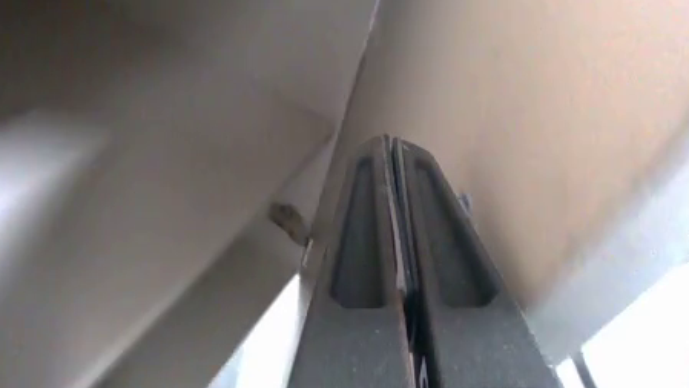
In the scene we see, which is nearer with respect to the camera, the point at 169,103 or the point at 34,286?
the point at 34,286

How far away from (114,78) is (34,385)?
1.010ft

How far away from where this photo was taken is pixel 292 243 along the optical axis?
0.655 meters

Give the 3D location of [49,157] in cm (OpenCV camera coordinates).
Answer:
(-24.7, -3.1, 41.9)

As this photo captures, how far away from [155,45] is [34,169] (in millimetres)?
212

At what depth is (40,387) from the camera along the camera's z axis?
30.5cm

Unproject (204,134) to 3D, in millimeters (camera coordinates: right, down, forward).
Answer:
(-135, -58, 484)

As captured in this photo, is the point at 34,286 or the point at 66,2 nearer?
the point at 34,286

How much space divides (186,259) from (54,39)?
1.011 feet

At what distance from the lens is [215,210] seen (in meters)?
0.427

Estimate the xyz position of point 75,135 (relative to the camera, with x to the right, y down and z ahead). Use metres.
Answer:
(-0.237, -0.052, 0.441)

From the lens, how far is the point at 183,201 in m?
0.425

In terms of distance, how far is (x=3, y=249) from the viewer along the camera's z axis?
35.6cm

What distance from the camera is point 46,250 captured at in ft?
1.193

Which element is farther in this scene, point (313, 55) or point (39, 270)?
point (313, 55)

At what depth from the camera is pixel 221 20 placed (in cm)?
52.1

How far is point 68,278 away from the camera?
0.355 m

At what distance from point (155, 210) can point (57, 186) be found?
0.258 feet

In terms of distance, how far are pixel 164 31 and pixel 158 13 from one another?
21 mm

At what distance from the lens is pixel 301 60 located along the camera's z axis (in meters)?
0.502

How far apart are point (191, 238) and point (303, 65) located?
21.0cm
